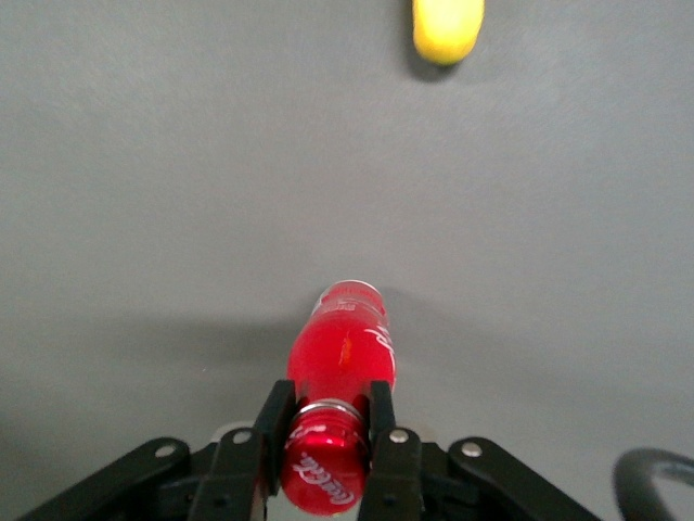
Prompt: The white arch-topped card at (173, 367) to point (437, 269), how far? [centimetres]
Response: White arch-topped card not found

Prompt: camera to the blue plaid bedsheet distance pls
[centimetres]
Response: Not in view

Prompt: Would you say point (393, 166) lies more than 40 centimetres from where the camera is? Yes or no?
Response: No

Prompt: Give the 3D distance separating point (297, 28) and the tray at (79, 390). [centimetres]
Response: Tray not found

